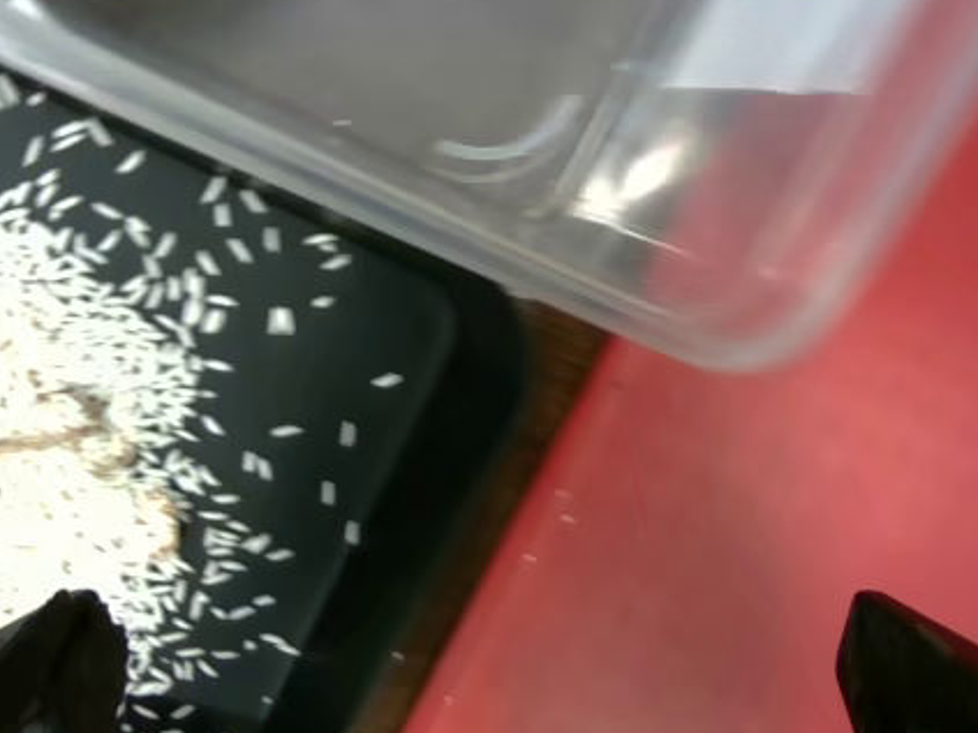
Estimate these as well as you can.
The red tray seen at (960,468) - right of the hand or not? (Y/N)
Y
Is the red tray still farther away than 8 centimeters along the line the tool tip is pointing? (Y/N)
Y
